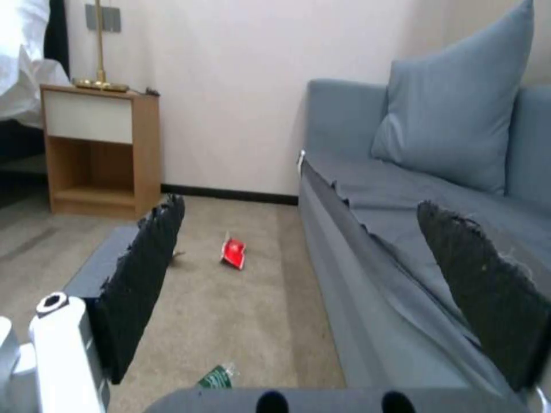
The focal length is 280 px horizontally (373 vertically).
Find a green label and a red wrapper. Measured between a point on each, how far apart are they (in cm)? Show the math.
Green label: pixel (217, 379), depth ≈ 56.8 cm
Red wrapper: pixel (232, 248), depth ≈ 112.3 cm
Offset in the image plane ≈ 15.0 cm
Depth offset = 112.3 - 56.8 = 55.5 cm
Distance = √(offset in the image plane² + depth offset²) = √(15.0² + 55.5²) = 57.5 cm
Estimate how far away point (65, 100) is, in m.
1.200
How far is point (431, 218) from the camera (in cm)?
10.9
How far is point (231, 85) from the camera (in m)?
1.614
